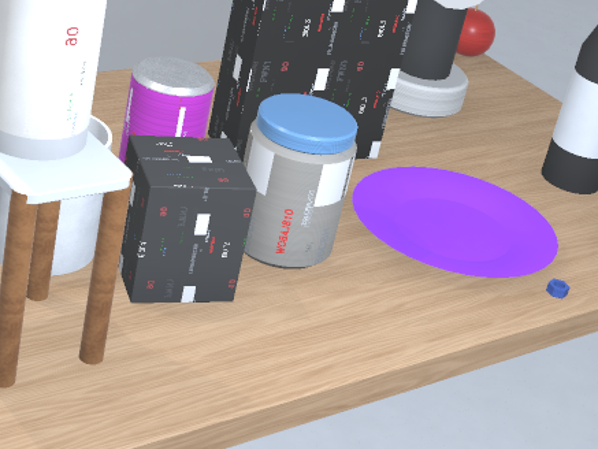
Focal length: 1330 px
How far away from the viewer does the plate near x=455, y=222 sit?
Approx. 1182 mm.
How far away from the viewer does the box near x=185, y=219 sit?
Approx. 955 mm.
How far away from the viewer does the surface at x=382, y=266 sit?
Approx. 1099 mm.
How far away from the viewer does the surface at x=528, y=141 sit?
Approx. 1378 mm.
